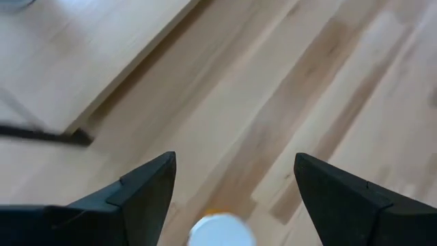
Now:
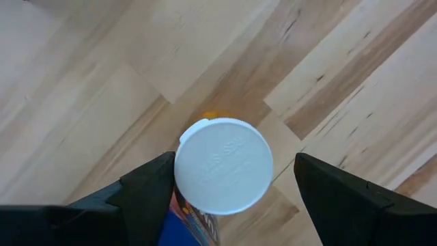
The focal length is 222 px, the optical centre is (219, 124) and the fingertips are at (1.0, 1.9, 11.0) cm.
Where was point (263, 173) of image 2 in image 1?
out of view
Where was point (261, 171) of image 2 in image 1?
out of view
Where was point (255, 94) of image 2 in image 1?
[244, 192]
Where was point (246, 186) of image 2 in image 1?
out of view
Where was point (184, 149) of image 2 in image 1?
[192, 243]
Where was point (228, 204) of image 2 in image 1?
out of view
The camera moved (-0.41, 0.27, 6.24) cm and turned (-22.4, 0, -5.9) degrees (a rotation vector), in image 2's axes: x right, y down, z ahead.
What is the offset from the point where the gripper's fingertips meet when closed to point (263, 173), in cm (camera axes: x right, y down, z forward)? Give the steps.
Match in image 1: out of view, so can't triangulate
Depth: about 9.5 cm
Right of the camera = (x - centre x) * depth / focal length = (263 - 219) * 9.5 / 222 = 1.9 cm
Down from the camera = (y - centre y) * depth / focal length = (173 - 124) * 9.5 / 222 = 2.1 cm
From the fingertips = (right, down, depth) - fingertips = (1.9, 2.1, 9.5) - (1.0, 1.9, 11.0) = (0.9, 0.2, -1.5) cm
Would the fingertips close on that exact spot? yes
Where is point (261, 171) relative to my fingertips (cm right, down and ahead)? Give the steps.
Match in image 1: out of view, so can't triangulate
Depth: about 9.5 cm
Right of the camera = (x - centre x) * depth / focal length = (261 - 219) * 9.5 / 222 = 1.8 cm
Down from the camera = (y - centre y) * depth / focal length = (171 - 124) * 9.5 / 222 = 2.0 cm
From the fingertips = (right, down, depth) - fingertips = (1.8, 2.0, 9.5) - (1.0, 1.9, 11.0) = (0.8, 0.1, -1.5) cm
Would the fingertips close on that exact spot? yes
